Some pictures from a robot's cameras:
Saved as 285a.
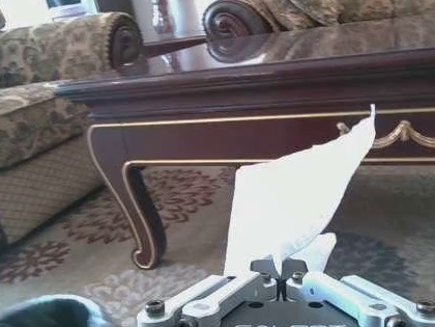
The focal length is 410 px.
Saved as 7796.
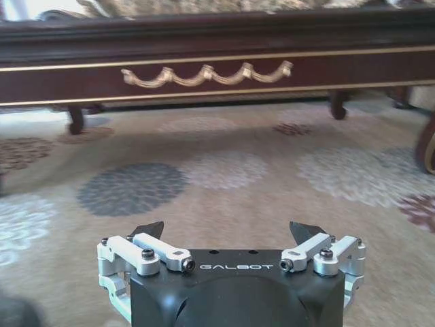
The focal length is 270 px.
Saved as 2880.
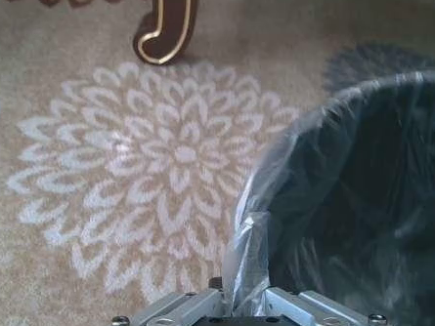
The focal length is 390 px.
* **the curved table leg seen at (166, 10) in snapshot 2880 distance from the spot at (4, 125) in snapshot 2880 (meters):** 0.29
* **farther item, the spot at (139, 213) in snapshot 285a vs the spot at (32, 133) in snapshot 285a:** spot at (32, 133) in snapshot 285a
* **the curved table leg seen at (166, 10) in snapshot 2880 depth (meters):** 0.60
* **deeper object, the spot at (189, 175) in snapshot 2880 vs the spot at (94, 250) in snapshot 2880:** spot at (189, 175) in snapshot 2880
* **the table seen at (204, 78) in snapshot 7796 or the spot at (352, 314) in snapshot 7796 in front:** spot at (352, 314) in snapshot 7796
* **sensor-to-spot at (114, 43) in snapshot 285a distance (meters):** 1.67
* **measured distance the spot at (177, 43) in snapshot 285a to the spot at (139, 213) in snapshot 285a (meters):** 1.39
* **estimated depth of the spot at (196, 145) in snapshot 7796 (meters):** 1.25
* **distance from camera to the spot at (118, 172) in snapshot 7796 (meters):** 1.03
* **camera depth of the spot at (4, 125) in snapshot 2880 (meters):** 0.53
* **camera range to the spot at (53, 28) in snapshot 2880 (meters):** 0.68
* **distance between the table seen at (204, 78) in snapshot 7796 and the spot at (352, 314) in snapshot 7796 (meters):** 0.63
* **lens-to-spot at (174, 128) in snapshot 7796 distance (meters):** 1.52
